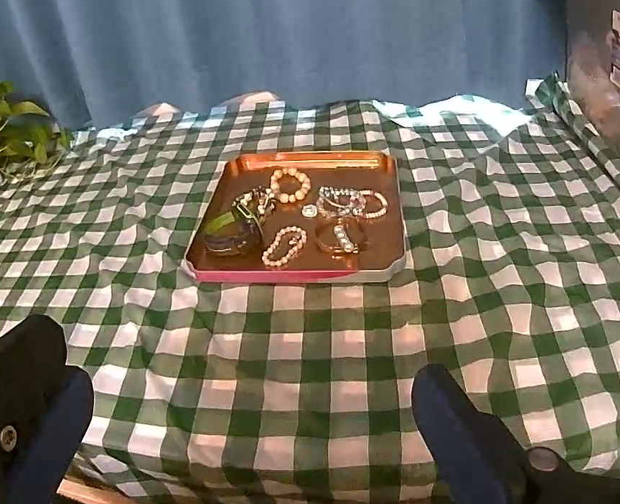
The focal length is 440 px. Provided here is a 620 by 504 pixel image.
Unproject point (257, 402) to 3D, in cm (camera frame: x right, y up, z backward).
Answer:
(-4.4, -13.3, -37.3)

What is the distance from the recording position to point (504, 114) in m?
0.734

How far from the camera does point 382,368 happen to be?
15.28 inches

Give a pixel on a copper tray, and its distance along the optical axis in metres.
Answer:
[390, 220], 0.544 metres

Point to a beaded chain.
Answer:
(283, 245)

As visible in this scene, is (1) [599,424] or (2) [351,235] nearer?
(1) [599,424]

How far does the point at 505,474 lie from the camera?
73 mm

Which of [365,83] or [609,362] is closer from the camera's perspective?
[609,362]

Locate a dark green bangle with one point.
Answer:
[230, 234]

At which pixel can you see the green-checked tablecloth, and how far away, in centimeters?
[326, 349], 41.0 centimeters

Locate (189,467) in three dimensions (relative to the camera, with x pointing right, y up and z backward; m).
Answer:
(-0.098, -0.184, -0.334)

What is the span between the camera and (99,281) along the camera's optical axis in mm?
506

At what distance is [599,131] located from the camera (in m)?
0.588

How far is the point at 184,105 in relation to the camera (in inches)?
32.09

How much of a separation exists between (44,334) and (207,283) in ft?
1.329

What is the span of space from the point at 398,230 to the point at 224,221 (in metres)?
0.211

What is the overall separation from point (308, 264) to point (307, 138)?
0.296 m

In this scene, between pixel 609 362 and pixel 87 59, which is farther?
pixel 87 59

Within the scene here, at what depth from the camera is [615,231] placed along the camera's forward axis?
47.6 centimetres

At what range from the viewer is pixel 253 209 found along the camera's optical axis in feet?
1.906

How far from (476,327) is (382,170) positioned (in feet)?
0.999
